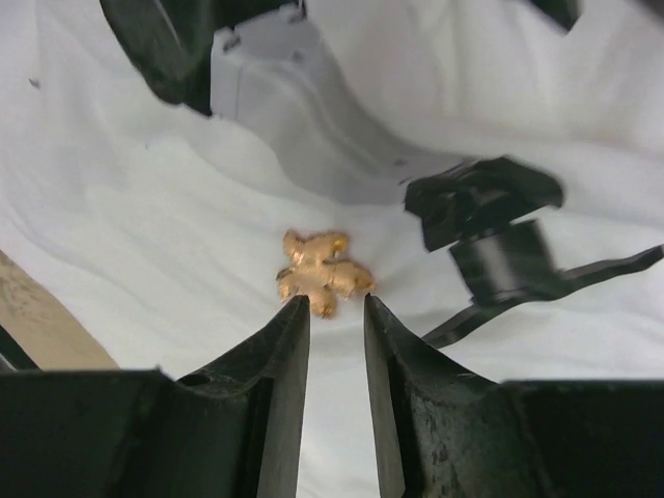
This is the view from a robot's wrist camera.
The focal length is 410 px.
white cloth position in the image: 156,228
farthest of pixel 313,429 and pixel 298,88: pixel 313,429
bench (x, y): no bench in view
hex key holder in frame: no
